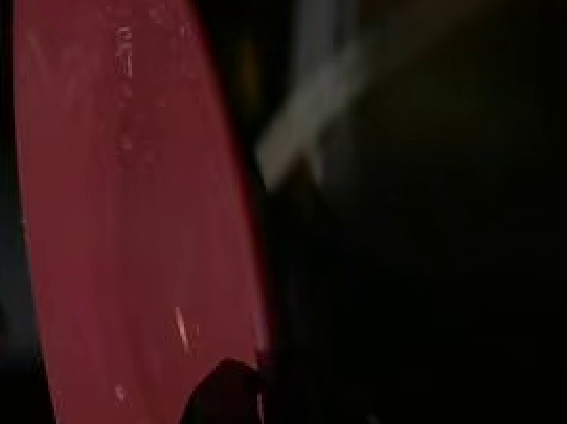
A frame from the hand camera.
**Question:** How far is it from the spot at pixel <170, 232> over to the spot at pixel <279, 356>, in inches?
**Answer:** They're about 3.1 in apart.

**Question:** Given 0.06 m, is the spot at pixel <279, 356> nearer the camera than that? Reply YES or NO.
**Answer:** NO.

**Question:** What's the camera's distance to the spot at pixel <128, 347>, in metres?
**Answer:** Looks like 0.203 m.

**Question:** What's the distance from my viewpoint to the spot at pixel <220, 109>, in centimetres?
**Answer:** Estimated at 10.4 cm.

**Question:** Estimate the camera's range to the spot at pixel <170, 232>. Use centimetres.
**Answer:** 17.3 cm from the camera.

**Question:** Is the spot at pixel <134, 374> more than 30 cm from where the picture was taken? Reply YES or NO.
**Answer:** NO.

